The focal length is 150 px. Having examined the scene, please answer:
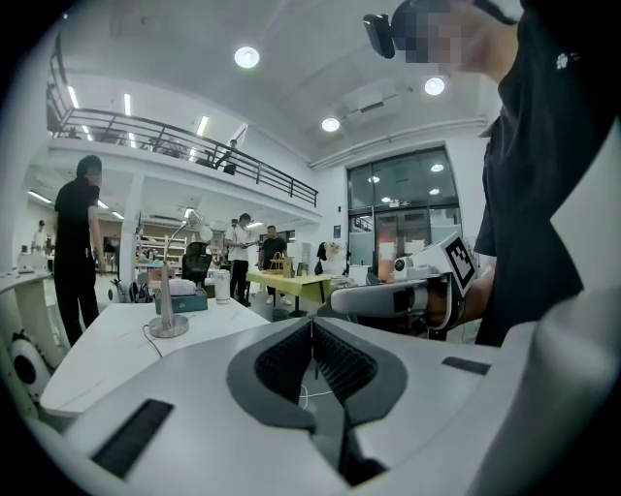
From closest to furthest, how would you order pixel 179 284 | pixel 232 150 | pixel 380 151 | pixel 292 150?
pixel 179 284
pixel 232 150
pixel 380 151
pixel 292 150

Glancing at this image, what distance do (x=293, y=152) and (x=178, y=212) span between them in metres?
4.389

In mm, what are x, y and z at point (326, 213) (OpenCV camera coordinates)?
(604, -1289, 5376)

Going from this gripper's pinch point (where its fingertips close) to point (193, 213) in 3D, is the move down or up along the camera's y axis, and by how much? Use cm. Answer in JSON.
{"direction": "up", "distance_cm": 18.4}

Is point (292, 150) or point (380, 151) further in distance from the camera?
point (292, 150)

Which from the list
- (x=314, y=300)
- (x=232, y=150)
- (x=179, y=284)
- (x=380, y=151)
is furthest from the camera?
(x=380, y=151)

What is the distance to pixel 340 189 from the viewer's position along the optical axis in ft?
16.652

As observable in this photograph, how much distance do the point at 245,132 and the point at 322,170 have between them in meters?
3.219

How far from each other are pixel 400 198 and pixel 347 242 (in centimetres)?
222.8

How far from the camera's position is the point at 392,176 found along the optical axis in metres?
4.193

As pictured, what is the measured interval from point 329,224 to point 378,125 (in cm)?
376.4

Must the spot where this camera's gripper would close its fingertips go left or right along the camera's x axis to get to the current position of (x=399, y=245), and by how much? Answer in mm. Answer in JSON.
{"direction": "right", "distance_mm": 2658}

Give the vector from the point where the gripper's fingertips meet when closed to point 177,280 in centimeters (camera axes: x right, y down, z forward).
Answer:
(-65.1, 10.4, 44.7)

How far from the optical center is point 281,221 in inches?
224.58

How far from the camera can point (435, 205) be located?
3.370 metres

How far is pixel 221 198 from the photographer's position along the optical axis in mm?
3162

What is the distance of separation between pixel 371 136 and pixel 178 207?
21.189 feet

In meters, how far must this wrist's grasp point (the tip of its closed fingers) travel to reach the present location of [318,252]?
4.976

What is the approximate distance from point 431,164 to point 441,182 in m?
0.696

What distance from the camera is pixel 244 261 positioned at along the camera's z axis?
2.586m

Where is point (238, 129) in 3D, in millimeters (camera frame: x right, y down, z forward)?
(-2549, -4216, 4042)

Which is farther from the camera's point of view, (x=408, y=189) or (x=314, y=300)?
(x=408, y=189)

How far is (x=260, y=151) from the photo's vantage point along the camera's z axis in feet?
12.626

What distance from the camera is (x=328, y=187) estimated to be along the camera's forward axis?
5.391m

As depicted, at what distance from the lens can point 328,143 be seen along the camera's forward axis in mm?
5025

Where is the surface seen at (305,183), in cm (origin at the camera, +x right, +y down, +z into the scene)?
(-19.4, -243.1, 525.0)
